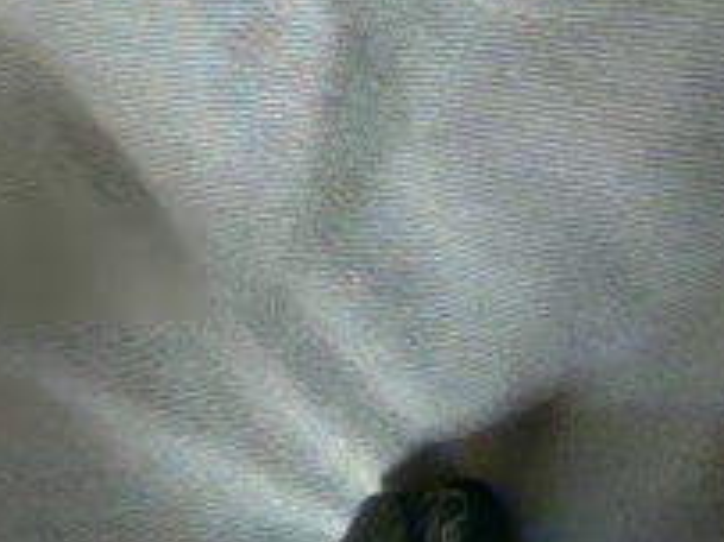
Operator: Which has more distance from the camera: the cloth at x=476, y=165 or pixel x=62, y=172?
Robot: pixel x=62, y=172
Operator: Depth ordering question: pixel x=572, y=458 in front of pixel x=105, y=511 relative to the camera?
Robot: Yes
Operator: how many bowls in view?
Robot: None that I can see.
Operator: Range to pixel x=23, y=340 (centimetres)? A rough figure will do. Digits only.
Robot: 12
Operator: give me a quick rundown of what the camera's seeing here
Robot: Pale grey fabric with soft folds and a fine ribbed texture fills most of the view. A dark object pokes in at the bottom edge, with a dark shadowy area just behind it. The image is blurry, and there's a smooth grey-brown patch on the left side.
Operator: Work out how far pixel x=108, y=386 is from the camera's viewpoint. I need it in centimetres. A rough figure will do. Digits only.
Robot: 12
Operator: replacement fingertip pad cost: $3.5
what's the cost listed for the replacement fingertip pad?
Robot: It's listed at $3.5.
